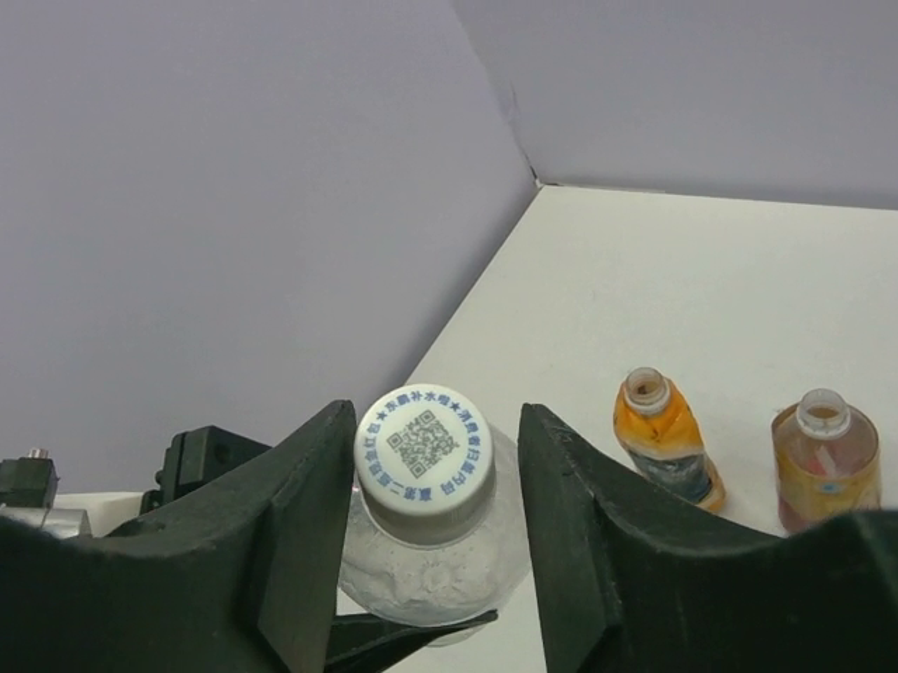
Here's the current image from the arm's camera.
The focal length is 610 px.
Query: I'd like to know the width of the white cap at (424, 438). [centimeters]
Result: 2.9 centimeters, roughly.
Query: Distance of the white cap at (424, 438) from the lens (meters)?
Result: It's 0.129 meters away.
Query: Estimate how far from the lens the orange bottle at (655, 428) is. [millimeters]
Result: Estimated at 432 millimeters.
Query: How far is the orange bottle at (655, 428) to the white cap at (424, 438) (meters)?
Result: roughly 0.342 meters
